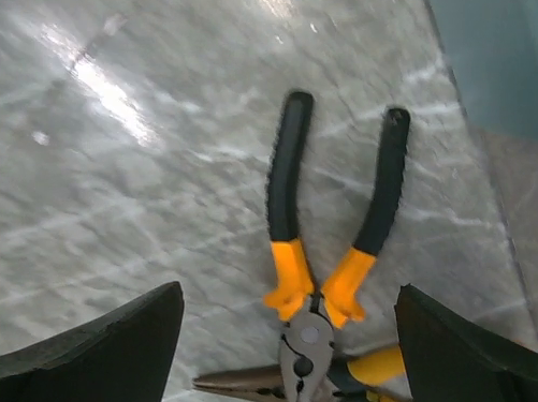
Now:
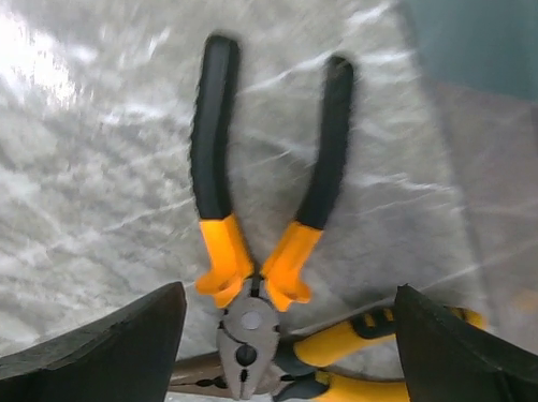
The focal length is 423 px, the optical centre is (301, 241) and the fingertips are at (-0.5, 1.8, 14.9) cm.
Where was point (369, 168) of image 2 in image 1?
[422, 204]
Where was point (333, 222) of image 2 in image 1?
[387, 251]
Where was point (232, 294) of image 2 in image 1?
[294, 308]
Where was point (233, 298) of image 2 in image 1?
[295, 312]
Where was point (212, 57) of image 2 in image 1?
[289, 108]
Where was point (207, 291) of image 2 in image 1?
[273, 305]
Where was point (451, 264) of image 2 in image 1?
[499, 296]
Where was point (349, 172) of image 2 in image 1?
[404, 205]
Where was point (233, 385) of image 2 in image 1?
[290, 394]
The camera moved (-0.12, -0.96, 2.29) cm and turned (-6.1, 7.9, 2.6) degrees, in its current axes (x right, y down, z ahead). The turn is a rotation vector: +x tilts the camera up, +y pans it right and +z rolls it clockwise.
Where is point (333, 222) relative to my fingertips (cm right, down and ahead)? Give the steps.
Same point in image 1: (387, 251)
Lens distortion: small
With the camera's turn undone = (387, 251) rotated by (6.1, -7.9, -2.6) degrees = (327, 204)
Shift in y = 204 - 222 = -18 px
Pixels from centre = 204 - 241 = -37 px
Depth = (focal length * move down - pixels from centre * move ahead) / shift = (423 * (-0.96) - (-37) * 2.29) / (-18) = (-406.08 - (-84.73)) / (-18) = -321.35 / (-18) = 17.9 cm
Right of the camera = (x - centre x) * depth / focal length = (333 - 301) * 17.9 / 423 = 1.4 cm
Down from the camera = (y - centre y) * depth / focal length = (222 - 241) * 17.9 / 423 = -0.8 cm
From the fingertips = (right, down, depth) - fingertips = (1.4, -0.8, 17.9) - (-0.5, 1.8, 14.9) = (1.9, -2.6, 3.0) cm
Would closing now pinch that exact spot? no
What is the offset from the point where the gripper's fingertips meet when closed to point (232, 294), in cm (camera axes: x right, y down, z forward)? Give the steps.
Same point in image 1: (294, 308)
Lens distortion: small
With the camera's turn undone = (294, 308) rotated by (6.1, -7.9, -2.6) degrees = (238, 264)
Shift in y = 264 - 294 = -30 px
Pixels from centre = 264 - 241 = 23 px
Depth = (focal length * move down - pixels from centre * move ahead) / shift = (423 * (-0.96) - 23 * 2.29) / (-30) = (-406.08 - 52.67) / (-30) = -458.75 / (-30) = 15.3 cm
Right of the camera = (x - centre x) * depth / focal length = (232 - 301) * 15.3 / 423 = -2.5 cm
Down from the camera = (y - centre y) * depth / focal length = (294 - 241) * 15.3 / 423 = 1.9 cm
From the fingertips = (right, down, depth) - fingertips = (-2.5, 1.9, 15.3) - (-0.5, 1.8, 14.9) = (-2.0, 0.1, 0.4) cm
Would closing now pinch that exact spot? yes
